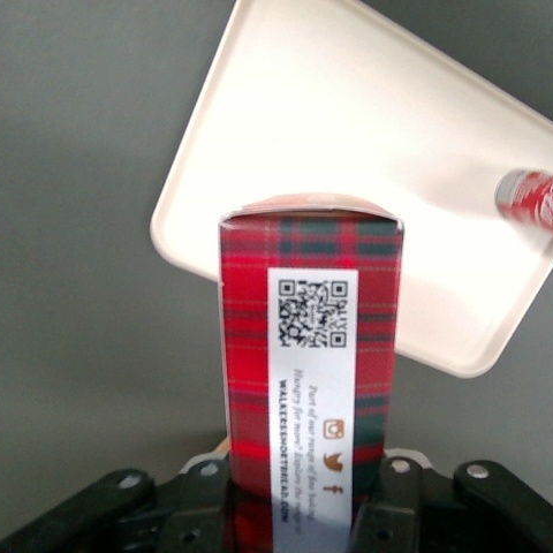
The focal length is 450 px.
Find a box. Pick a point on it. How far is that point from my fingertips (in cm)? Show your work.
Where the fingertips would meet: at (306, 425), depth ≈ 16.3 cm
Box: at (311, 259), depth ≈ 10.0 cm
Forward = object depth - fingertip depth = 10.0 - 16.3 = -6.3 cm
Right of the fingertips ≈ 0.6 cm
Down from the fingertips ≈ -5.7 cm
Straight-line distance = √(forward² + right² + down²) = √((-6.3)² + 0.6² + (-5.7)²) = 8.5 cm
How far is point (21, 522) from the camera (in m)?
0.458
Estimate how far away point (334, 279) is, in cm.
10.2
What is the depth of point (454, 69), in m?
0.394
